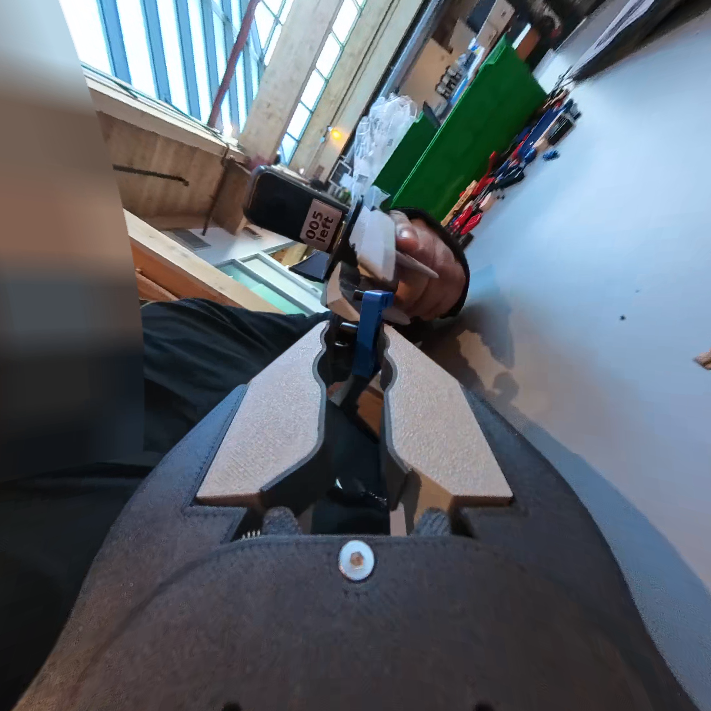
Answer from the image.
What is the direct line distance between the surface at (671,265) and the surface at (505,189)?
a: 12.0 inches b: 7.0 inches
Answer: a
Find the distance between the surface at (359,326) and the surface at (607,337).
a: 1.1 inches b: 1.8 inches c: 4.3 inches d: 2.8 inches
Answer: c
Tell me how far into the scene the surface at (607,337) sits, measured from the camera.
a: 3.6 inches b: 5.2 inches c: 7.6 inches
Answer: b
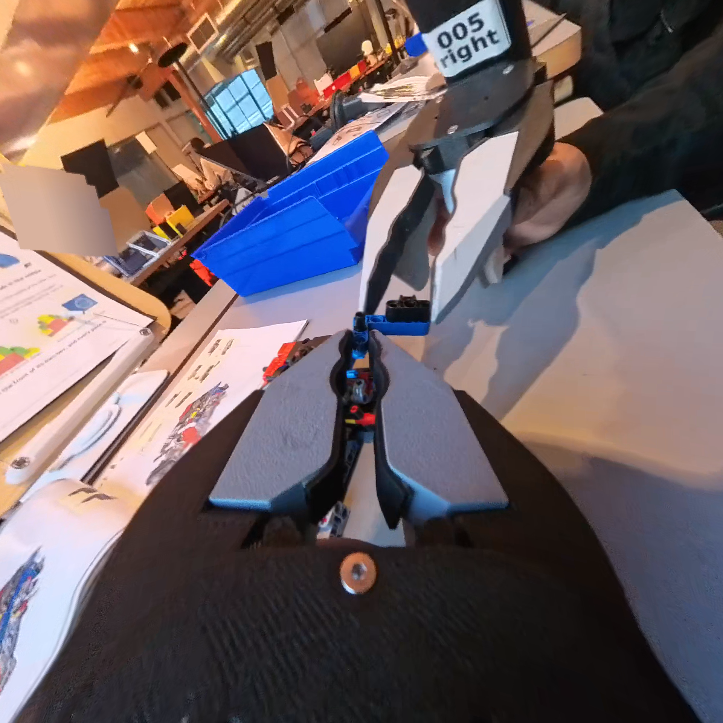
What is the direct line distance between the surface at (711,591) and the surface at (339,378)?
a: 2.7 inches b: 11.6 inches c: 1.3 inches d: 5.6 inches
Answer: d
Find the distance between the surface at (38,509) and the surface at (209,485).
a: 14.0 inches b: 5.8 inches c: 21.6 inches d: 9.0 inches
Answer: a
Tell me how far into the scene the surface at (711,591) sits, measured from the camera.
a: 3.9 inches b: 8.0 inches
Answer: a
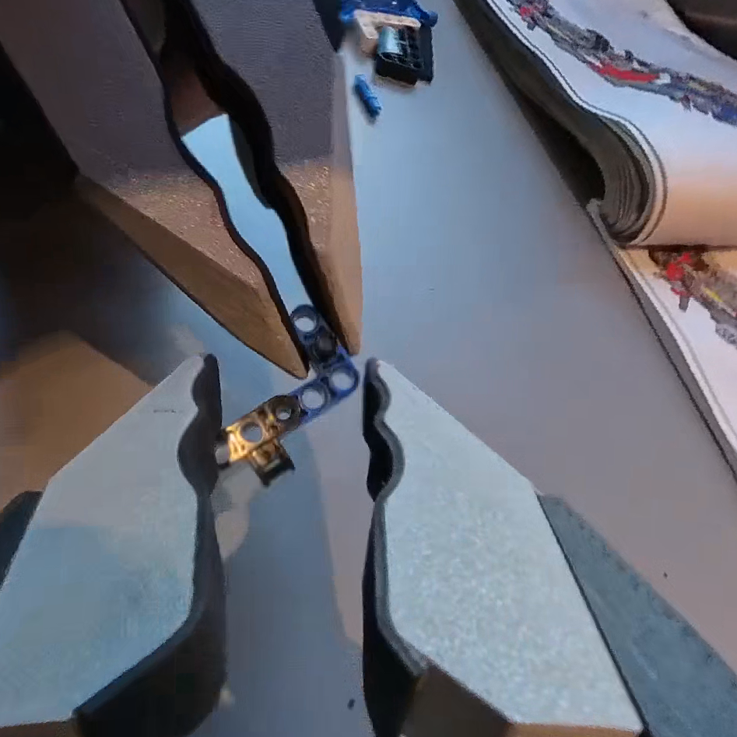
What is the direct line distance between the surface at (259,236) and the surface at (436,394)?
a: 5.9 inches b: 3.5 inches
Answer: b
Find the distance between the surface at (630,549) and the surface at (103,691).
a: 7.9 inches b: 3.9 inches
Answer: a
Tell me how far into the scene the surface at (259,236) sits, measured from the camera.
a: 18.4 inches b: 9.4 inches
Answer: b
